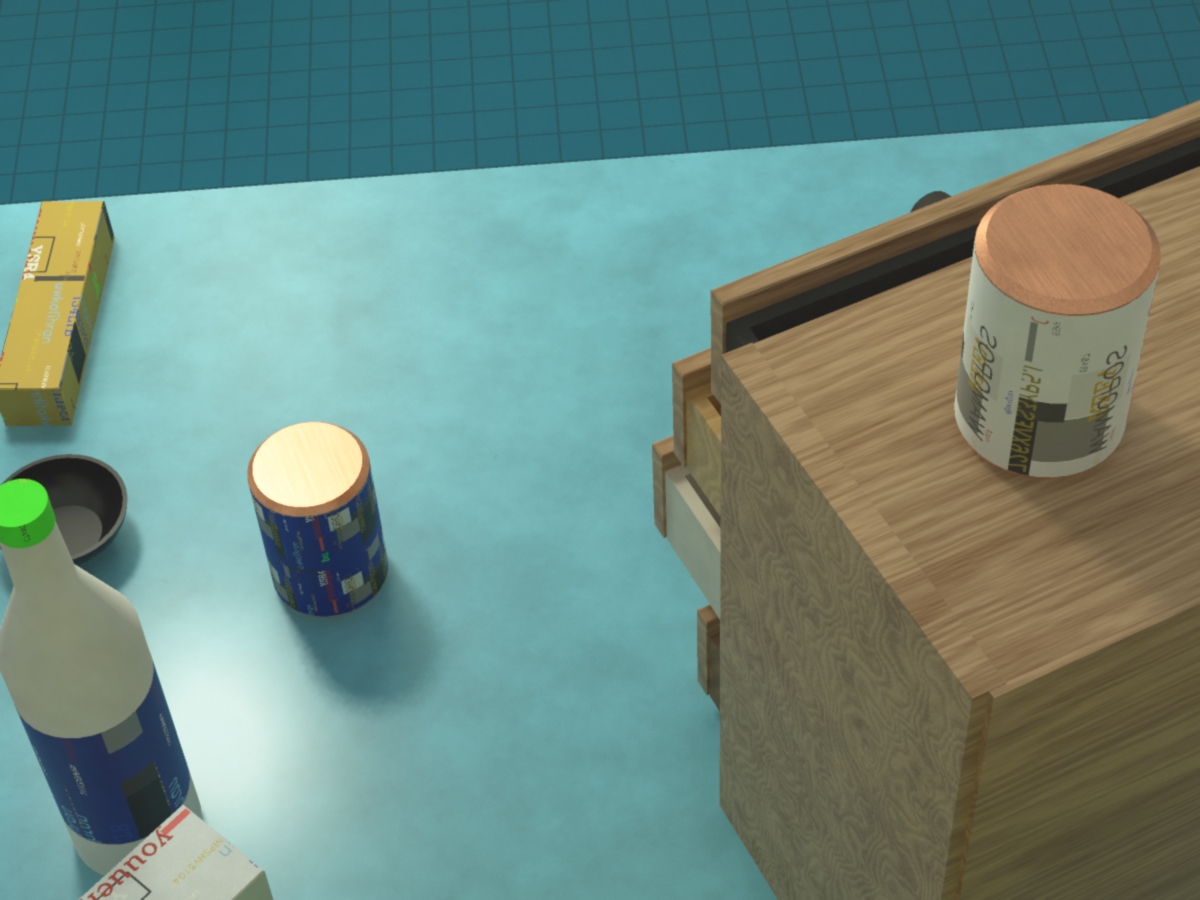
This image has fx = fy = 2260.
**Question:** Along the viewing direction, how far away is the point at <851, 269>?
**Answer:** around 1.10 m

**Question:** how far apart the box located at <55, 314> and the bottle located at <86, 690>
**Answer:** around 0.45 m

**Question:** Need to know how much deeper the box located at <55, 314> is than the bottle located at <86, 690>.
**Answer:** around 0.38 m

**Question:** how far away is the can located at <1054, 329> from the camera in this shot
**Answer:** around 0.90 m

